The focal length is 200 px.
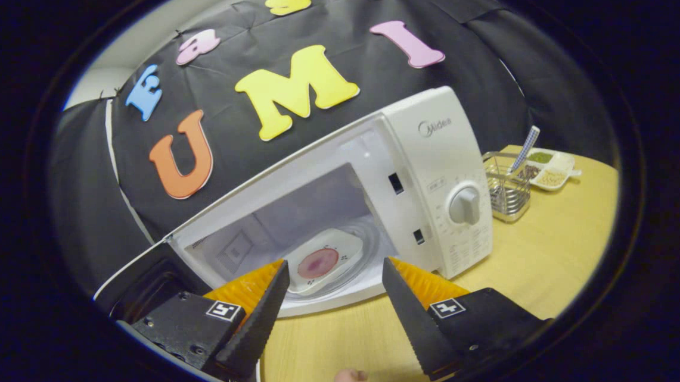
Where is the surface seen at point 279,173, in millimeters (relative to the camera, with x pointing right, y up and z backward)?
(-56, 19, -170)

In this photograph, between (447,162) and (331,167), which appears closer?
(447,162)

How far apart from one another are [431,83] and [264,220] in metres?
0.674

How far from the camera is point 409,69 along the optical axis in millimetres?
436

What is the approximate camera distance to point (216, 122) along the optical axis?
44.8 cm

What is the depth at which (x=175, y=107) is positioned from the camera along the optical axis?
0.411m

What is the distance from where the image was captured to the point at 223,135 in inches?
18.10

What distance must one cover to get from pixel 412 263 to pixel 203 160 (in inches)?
23.61

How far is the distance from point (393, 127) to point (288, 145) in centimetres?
41.4

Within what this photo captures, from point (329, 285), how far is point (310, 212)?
0.270m

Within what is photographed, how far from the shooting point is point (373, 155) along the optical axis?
16.4 cm

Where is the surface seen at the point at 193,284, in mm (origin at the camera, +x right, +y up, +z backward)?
(-620, -470, -541)

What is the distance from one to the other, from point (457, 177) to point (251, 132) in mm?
509

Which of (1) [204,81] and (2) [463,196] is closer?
(2) [463,196]

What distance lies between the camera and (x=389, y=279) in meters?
0.124

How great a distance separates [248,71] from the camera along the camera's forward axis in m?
0.429

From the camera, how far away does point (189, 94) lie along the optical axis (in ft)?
1.352

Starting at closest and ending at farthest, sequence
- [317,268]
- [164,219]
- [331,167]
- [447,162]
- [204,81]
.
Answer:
[447,162] < [331,167] < [317,268] < [204,81] < [164,219]

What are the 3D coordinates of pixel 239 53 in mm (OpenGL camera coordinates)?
(-322, 525, -405)

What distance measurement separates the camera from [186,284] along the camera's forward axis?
52.3 centimetres

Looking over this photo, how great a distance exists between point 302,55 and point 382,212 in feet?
1.859

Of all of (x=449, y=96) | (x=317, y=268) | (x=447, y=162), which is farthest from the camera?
(x=317, y=268)
